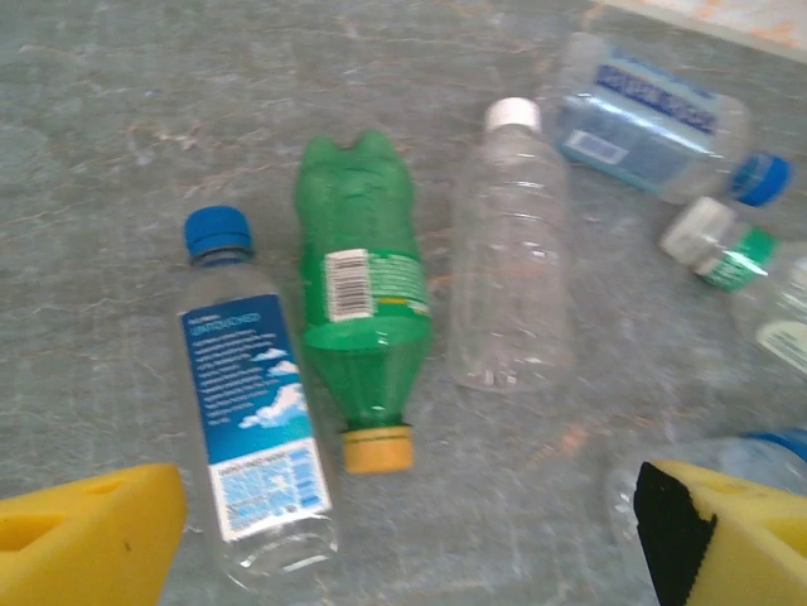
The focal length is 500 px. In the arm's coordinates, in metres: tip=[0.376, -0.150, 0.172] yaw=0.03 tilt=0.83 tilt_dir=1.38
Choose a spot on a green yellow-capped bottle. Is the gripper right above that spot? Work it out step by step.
Green yellow-capped bottle: at (359, 317)
Going straight down, the gripper lands at: (341, 487)
Error right in the picture: about 0.004 m
Error up in the picture: about 0.066 m
Picture right, in the arm's axes = (cos(yaw), sin(yaw)) = (cos(0.03), sin(0.03)) = (1.000, 0.030)
Picture up, in the arm's axes = (-sin(yaw), cos(yaw)) = (-0.030, 1.000)
Move = error right * picture right + error up * picture up = 0.004 * (1.000, 0.030) + 0.066 * (-0.030, 1.000) = (0.002, 0.066) m
Target = tip + move = (0.376, -0.150) + (0.002, 0.066) = (0.378, -0.084) m
Distance to move = sqrt(0.002^2 + 0.066^2) = 0.066 m
Lined up (within 0.02 m)? 0.066 >= 0.02, so no
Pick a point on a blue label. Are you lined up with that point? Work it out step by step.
Blue label: at (254, 418)
Going straight down, the gripper lands at: (341, 487)
Error right in the picture: about -0.035 m
Error up in the picture: about 0.025 m
Picture right, in the arm's axes = (cos(yaw), sin(yaw)) = (cos(0.03), sin(0.03)) = (1.000, 0.030)
Picture up, in the arm's axes = (-sin(yaw), cos(yaw)) = (-0.030, 1.000)
Move = error right * picture right + error up * picture up = -0.035 * (1.000, 0.030) + 0.025 * (-0.030, 1.000) = (-0.036, 0.024) m
Target = tip + move = (0.376, -0.150) + (-0.036, 0.024) = (0.340, -0.126) m
Distance to move = sqrt((-0.036)^2 + 0.024^2) = 0.043 m
Lined up (within 0.02 m)? 0.043 >= 0.02, so no
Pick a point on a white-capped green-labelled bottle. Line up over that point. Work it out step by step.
White-capped green-labelled bottle: at (731, 250)
Going straight down, the gripper lands at: (341, 487)
Error right in the picture: about 0.221 m
Error up in the picture: about 0.125 m
Picture right, in the arm's axes = (cos(yaw), sin(yaw)) = (cos(0.03), sin(0.03)) = (1.000, 0.030)
Picture up, in the arm's axes = (-sin(yaw), cos(yaw)) = (-0.030, 1.000)
Move = error right * picture right + error up * picture up = 0.221 * (1.000, 0.030) + 0.125 * (-0.030, 1.000) = (0.217, 0.132) m
Target = tip + move = (0.376, -0.150) + (0.217, 0.132) = (0.593, -0.018) m
Distance to move = sqrt(0.217^2 + 0.132^2) = 0.254 m
Already lined up (within 0.02 m)? 0.254 >= 0.02, so no
